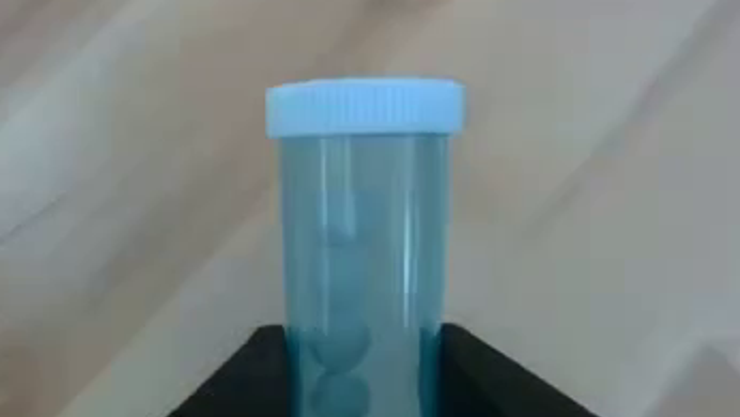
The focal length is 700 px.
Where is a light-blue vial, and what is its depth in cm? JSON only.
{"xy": [360, 129], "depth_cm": 8.5}
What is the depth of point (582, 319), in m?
0.14
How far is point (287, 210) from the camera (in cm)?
9.6
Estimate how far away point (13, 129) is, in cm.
12.6
